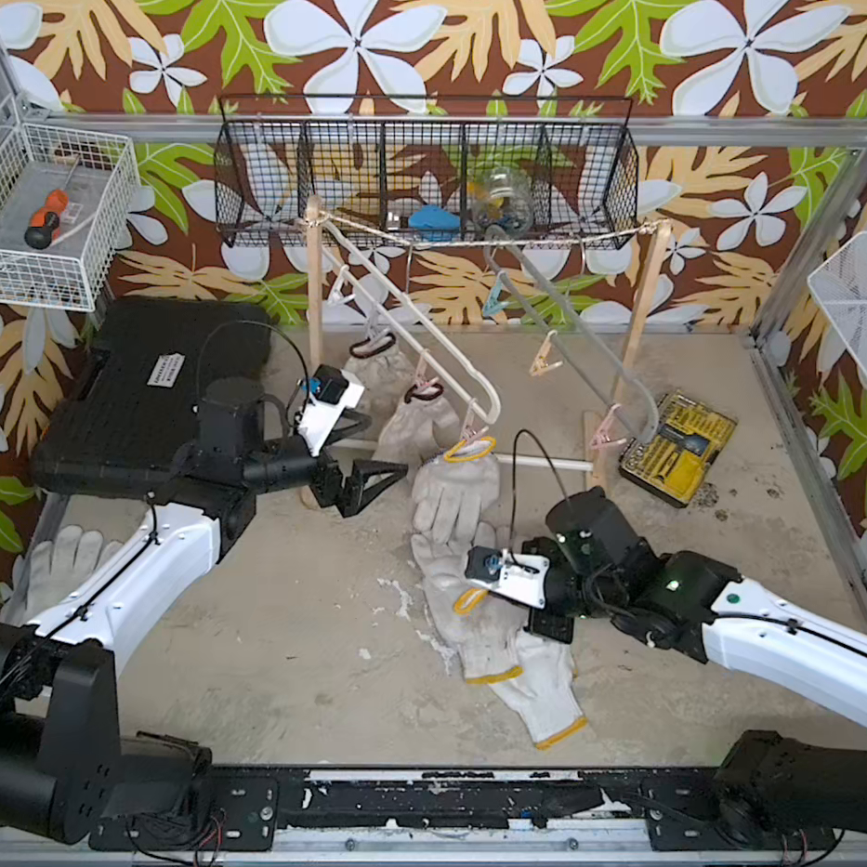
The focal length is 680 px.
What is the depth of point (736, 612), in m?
0.55
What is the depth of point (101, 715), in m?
0.44
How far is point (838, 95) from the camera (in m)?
0.93
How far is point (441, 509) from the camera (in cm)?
96.7
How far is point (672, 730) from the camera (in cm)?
82.1
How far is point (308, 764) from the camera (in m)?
0.80
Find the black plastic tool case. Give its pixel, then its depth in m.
(142, 387), 1.055 m
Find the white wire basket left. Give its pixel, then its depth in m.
(38, 212), 0.817 m
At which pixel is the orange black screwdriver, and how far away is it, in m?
(45, 224), 0.812 m
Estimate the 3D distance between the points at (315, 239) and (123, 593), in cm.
40.9
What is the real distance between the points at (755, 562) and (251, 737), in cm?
71.0
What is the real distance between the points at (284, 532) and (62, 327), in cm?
51.0
